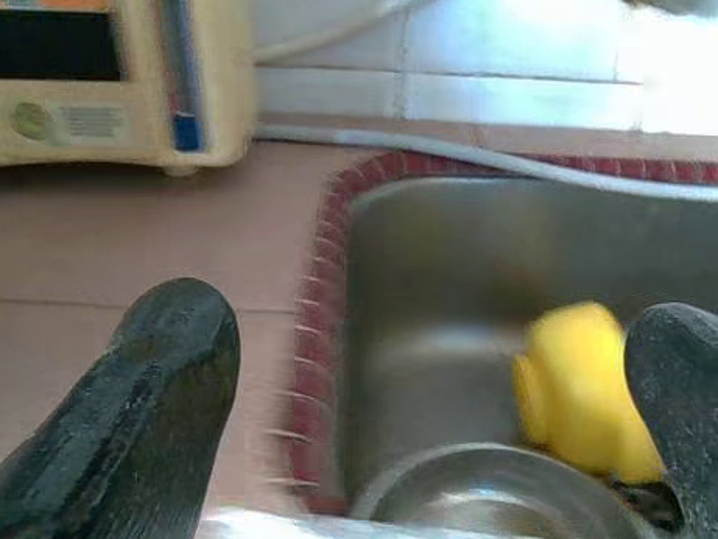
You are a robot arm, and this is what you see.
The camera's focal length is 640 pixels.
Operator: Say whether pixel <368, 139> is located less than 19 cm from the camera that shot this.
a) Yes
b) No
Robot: b)
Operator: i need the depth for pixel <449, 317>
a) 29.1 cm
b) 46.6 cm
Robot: b)
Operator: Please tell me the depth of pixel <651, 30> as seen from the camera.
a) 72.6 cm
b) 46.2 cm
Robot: b)
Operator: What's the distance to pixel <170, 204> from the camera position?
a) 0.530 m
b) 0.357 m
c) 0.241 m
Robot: b)
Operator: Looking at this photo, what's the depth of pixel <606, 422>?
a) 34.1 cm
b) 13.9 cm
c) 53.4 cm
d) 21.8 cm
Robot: a)
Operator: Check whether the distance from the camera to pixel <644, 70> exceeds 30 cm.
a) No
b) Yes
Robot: b)
